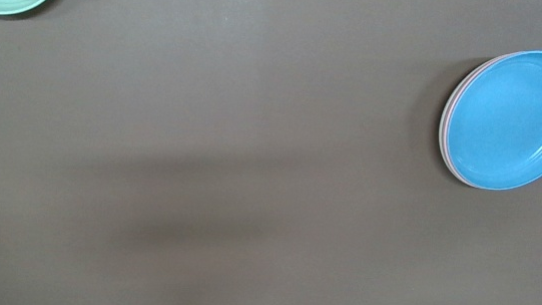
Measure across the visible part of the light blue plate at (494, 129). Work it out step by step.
Real size ≈ 18.8 cm
Edge pixels: (492, 64), (492, 189)
Size in pixels = 189 − 64 = 125 px
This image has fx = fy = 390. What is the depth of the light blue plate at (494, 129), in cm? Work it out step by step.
Depth = focal length × real size / size in pixels = 390 × 18.8 / 125 = 58.7 cm
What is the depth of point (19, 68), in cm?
51.7
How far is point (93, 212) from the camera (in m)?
0.589
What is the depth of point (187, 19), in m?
0.511
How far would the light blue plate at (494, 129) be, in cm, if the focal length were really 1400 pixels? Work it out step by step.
Depth = focal length × real size / size in pixels = 1400 × 18.8 / 125 = 210.6 cm
